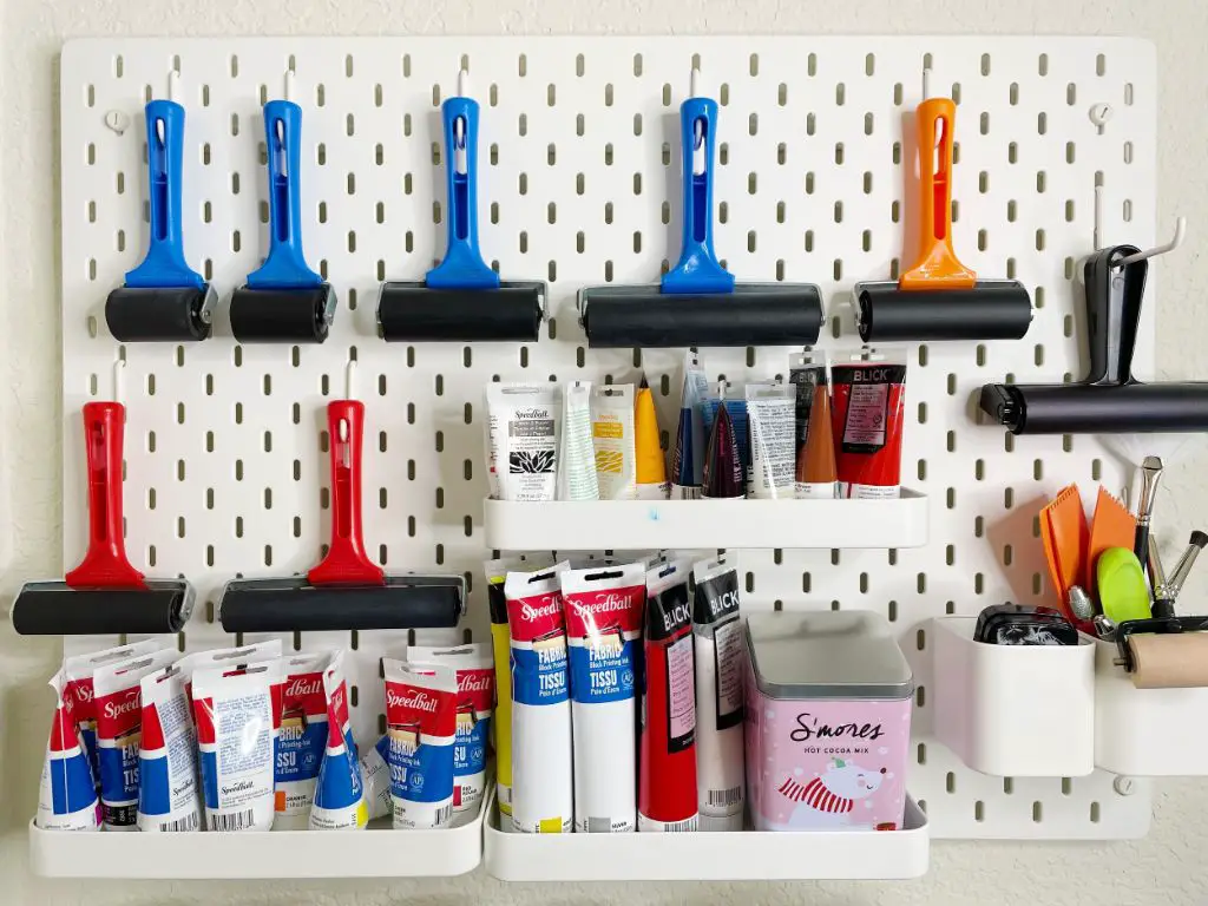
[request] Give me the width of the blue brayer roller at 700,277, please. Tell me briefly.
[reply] Roughly 15.7 centimeters.
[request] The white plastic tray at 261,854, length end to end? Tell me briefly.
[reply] Somewhere around 28.6 centimeters.
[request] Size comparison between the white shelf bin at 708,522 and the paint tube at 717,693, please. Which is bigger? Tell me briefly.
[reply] Probably the white shelf bin.
